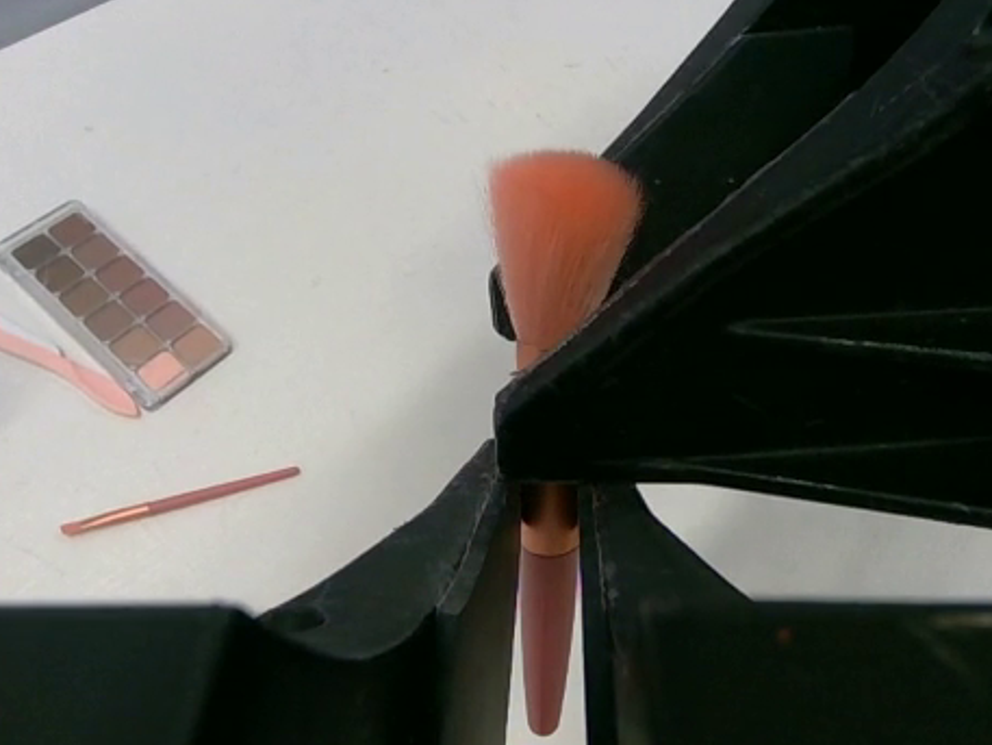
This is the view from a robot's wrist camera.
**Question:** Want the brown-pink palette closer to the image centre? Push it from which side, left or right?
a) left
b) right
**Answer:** a) left

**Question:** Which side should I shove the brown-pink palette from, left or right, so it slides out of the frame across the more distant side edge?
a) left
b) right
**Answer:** a) left

